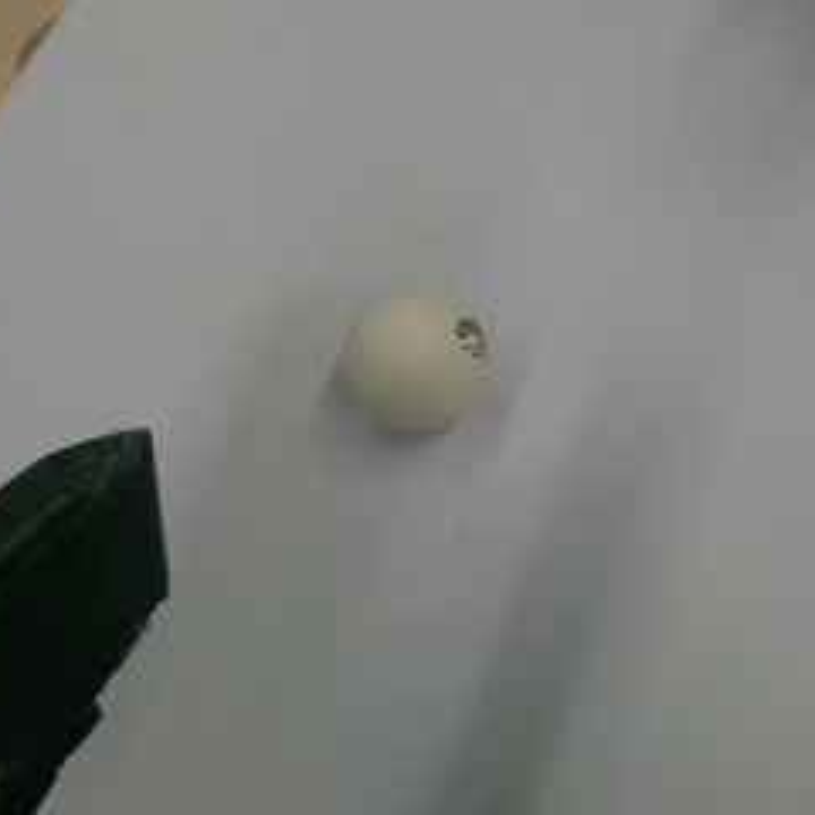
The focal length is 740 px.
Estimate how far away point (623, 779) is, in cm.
18.5
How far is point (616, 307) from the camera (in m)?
0.232
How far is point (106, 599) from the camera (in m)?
0.075
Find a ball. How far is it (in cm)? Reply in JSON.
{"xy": [412, 358], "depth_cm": 19.5}
